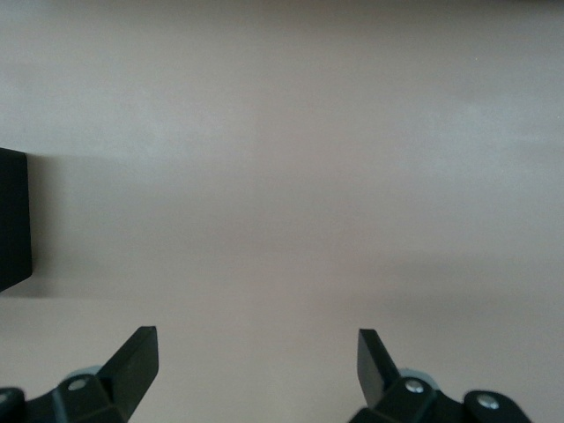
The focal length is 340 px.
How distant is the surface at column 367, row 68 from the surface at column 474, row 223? 32.1 cm
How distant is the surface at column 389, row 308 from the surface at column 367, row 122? 32.5 cm
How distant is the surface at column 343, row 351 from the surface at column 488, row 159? 41.6 cm
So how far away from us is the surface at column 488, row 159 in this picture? 57.2 cm
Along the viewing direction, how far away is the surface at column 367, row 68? 56.0 cm
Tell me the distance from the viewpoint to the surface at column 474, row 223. 58.3 cm
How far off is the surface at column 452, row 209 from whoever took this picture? 58.1 cm
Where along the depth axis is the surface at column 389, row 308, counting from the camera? 59.9 cm
